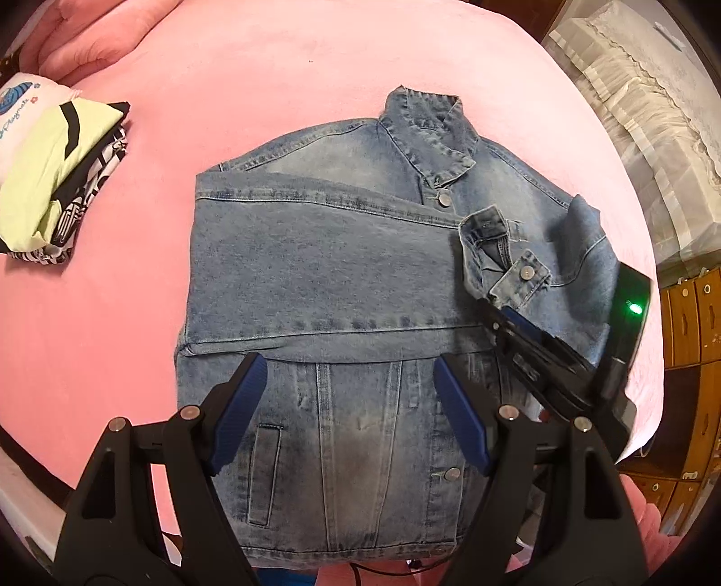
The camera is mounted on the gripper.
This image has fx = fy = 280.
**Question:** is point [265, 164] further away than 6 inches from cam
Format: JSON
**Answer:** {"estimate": true}

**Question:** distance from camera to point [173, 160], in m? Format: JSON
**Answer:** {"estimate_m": 0.329}

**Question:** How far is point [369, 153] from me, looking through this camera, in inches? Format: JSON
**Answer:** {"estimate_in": 13.6}

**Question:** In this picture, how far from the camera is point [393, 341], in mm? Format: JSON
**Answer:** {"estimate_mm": 286}

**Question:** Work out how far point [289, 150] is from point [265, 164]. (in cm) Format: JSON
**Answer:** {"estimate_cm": 3.9}

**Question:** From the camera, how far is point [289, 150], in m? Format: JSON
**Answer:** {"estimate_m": 0.341}

